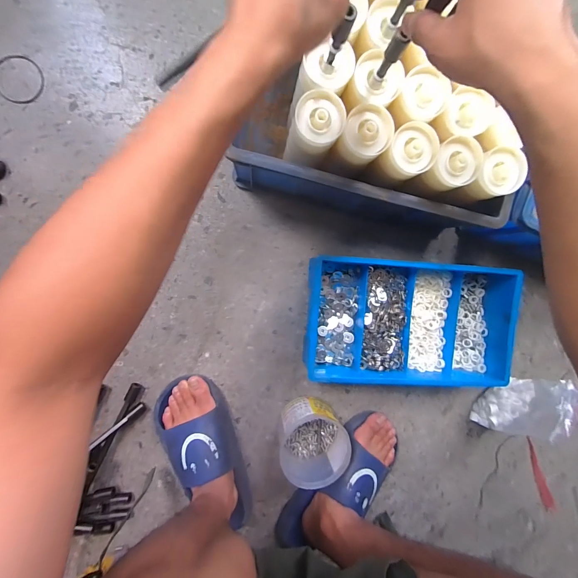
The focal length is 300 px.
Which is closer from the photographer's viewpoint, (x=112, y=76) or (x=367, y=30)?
(x=367, y=30)

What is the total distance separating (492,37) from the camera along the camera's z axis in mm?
191

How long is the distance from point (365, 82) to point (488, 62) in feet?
0.630

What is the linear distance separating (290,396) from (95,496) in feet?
1.211

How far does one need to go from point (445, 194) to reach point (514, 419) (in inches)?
17.10

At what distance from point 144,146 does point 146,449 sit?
21.32 inches

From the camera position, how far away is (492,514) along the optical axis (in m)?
0.626

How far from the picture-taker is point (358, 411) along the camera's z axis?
0.562 metres

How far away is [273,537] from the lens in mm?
569

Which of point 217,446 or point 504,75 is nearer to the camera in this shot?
point 504,75

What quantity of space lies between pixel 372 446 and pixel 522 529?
0.433m

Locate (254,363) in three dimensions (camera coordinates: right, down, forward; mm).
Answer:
(-64, 136, 543)

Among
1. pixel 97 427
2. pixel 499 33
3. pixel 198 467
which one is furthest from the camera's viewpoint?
pixel 97 427

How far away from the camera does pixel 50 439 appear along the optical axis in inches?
5.99

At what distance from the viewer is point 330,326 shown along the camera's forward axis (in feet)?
1.694

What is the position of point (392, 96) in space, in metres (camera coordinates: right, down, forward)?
(0.126, -0.234, 0.360)

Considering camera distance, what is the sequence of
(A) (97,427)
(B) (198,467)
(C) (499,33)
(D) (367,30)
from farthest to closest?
(A) (97,427), (B) (198,467), (D) (367,30), (C) (499,33)

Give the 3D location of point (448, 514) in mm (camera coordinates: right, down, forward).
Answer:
(327, 461, 606)

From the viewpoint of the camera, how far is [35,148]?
467 mm

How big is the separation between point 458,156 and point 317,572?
20.87 inches

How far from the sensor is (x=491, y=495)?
2.026ft

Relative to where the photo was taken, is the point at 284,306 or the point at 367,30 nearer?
the point at 367,30

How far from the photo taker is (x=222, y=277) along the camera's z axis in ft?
1.713
